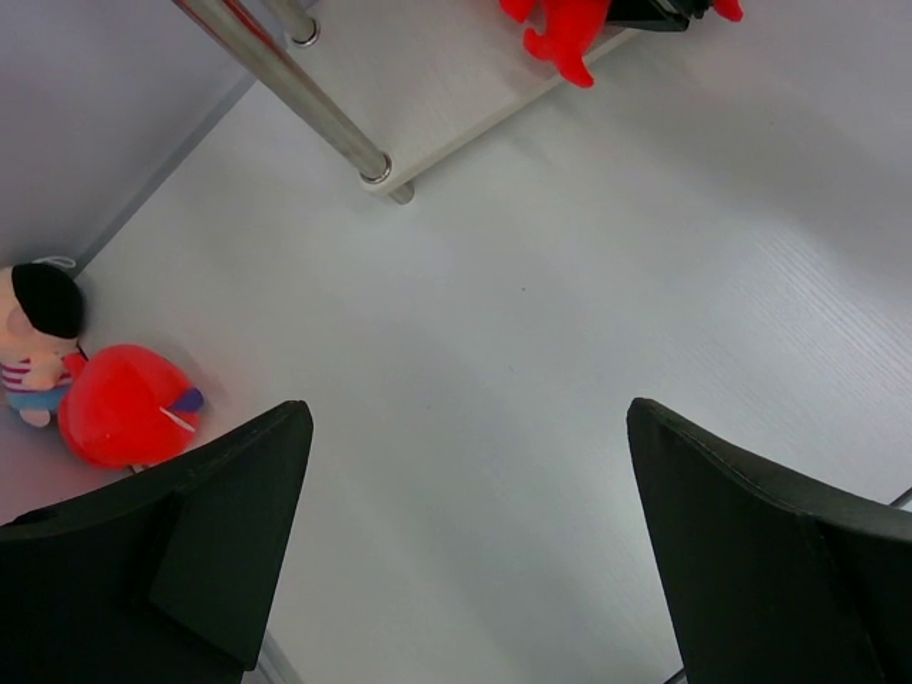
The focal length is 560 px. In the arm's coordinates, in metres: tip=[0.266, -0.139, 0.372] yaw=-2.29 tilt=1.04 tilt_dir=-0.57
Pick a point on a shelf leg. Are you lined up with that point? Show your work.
Shelf leg: at (225, 20)
Spot straight below the gripper: (576, 423)
Offset right in the image ≈ -0.148 m
Offset up in the image ≈ 0.205 m
Image right, in the arm's axes = (cos(yaw), sin(yaw)) = (cos(-2.29), sin(-2.29)) = (-0.659, -0.752)
Image up, in the arm's axes = (-sin(yaw), cos(yaw)) = (0.752, -0.659)
Move = offset right * image right + offset up * image up = -0.148 * (-0.659, -0.752) + 0.205 * (0.752, -0.659) = (0.252, -0.024) m
Target = tip + move = (0.266, -0.139) + (0.252, -0.024) = (0.518, -0.163) m
Distance to move = sqrt(0.252^2 + (-0.024)^2) = 0.253 m
Lined up (within 0.02 m)? 0.253 >= 0.02, so no
